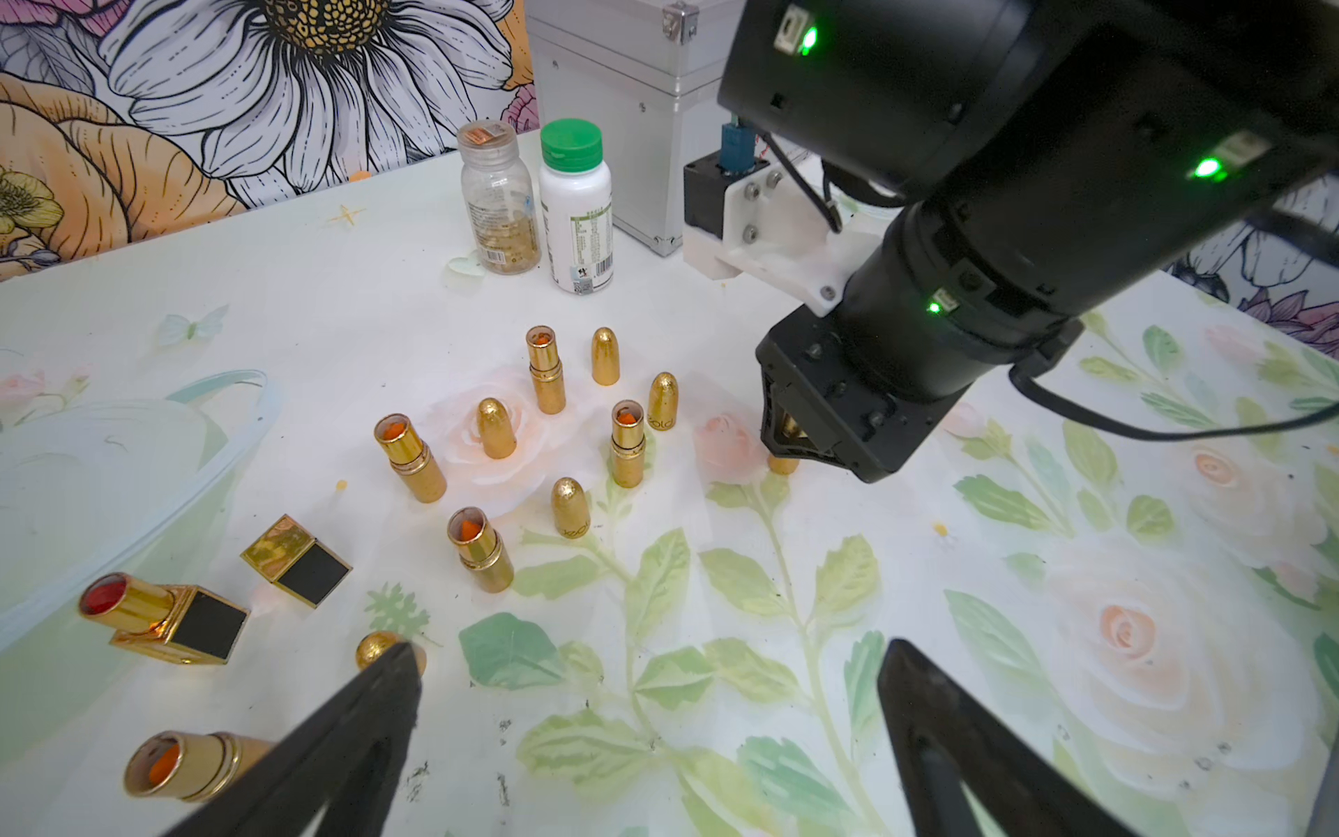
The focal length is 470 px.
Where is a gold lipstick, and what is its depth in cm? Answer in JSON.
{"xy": [178, 623], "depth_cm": 19.7}
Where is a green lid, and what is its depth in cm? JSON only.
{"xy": [569, 137], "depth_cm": 30.5}
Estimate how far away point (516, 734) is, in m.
0.210
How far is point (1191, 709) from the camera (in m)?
0.229
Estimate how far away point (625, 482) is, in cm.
27.9
